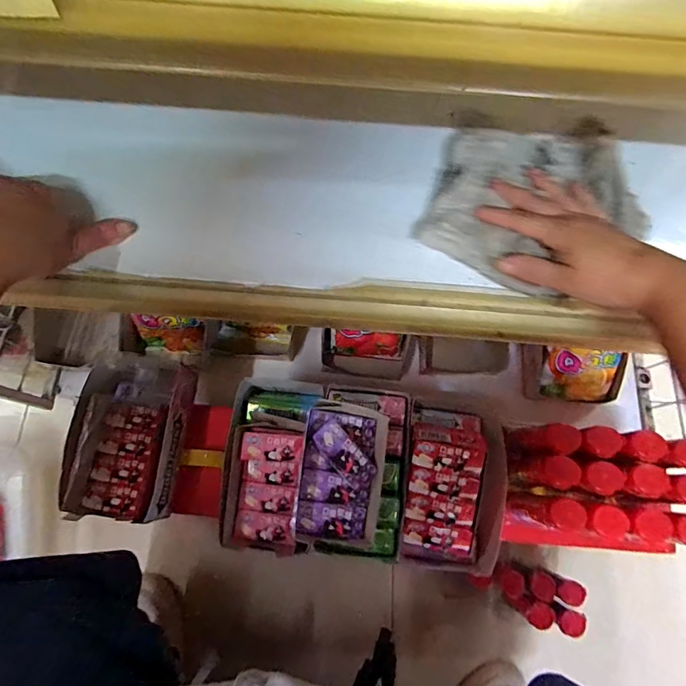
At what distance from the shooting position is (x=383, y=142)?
0.408 meters

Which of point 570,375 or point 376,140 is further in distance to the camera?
point 570,375

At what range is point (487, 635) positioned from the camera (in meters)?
0.635

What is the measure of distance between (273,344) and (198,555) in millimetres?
351

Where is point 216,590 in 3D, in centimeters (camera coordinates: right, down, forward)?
(-18.9, 36.8, 65.3)

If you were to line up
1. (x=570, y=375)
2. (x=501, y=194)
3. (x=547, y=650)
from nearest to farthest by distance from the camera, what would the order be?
1. (x=501, y=194)
2. (x=570, y=375)
3. (x=547, y=650)

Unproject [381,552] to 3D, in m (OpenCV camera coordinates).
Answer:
(0.038, 0.204, 0.428)

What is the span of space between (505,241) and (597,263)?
7.4 cm

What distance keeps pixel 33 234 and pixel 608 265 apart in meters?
0.404

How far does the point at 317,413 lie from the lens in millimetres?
419

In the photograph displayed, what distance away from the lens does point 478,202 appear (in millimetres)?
367

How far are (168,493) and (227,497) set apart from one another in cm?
8.5

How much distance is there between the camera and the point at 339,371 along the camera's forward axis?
596 millimetres

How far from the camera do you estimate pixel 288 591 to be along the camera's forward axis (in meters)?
0.662

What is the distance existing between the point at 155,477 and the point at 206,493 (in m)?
0.103

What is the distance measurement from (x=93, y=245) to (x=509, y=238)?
0.335m

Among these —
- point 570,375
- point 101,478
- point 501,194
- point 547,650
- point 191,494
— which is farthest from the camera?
point 547,650

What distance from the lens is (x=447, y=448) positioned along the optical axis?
1.354 feet

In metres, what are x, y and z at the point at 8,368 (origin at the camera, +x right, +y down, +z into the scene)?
(-0.401, 0.030, 0.526)

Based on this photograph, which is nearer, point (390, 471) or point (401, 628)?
point (390, 471)

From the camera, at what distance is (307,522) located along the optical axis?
0.397 meters

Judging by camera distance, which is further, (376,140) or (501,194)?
(376,140)

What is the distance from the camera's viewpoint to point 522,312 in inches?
14.25
